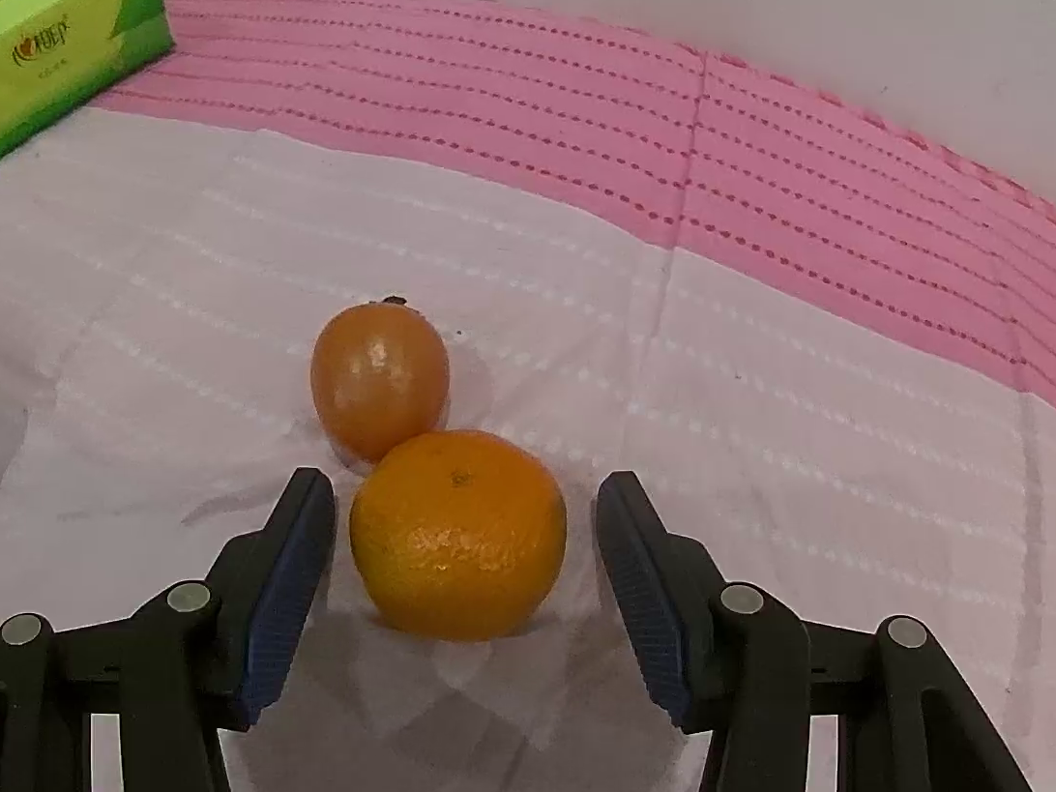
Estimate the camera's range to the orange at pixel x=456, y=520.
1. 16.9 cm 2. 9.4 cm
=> 2
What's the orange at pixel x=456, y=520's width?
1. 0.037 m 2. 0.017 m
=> 1
